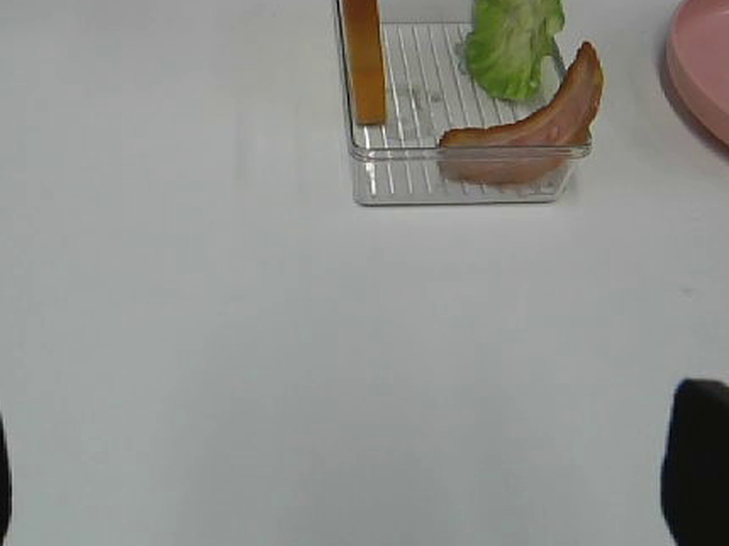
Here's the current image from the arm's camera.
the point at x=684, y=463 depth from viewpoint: 0.120 meters.
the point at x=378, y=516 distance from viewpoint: 0.369 meters.
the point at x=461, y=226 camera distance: 0.479 meters.
